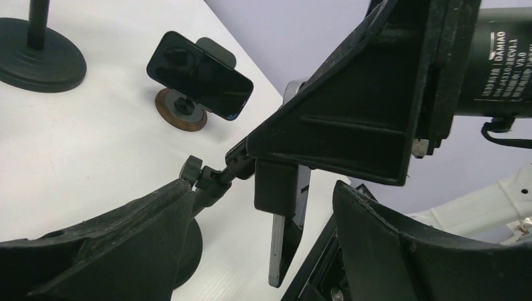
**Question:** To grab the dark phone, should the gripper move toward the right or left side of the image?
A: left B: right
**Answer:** A: left

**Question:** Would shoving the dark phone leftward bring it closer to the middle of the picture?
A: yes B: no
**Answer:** B: no

